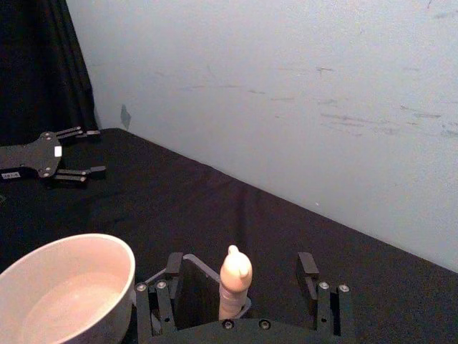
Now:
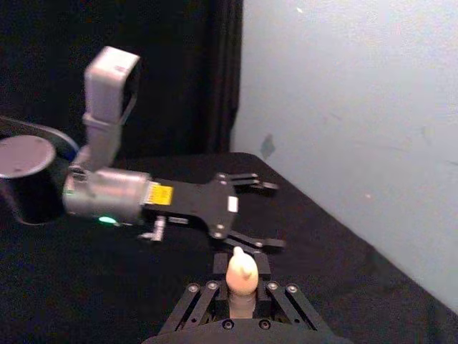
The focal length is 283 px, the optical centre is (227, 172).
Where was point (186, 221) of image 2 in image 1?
[18, 174]
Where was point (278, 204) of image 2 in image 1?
[137, 159]
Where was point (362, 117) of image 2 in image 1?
[175, 68]
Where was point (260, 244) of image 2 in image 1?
[86, 173]
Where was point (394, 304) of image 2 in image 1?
[218, 195]
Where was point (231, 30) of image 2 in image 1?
[57, 12]
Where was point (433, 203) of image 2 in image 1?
[229, 118]
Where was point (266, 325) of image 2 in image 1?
on the gripper
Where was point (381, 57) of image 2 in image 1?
[171, 17]
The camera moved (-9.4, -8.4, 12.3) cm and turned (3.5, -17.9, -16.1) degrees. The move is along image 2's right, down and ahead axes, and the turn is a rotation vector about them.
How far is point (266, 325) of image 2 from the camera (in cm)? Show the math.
Match in image 1: it moves with the camera, so can't triangulate
Depth by eye ≈ 9.8 cm
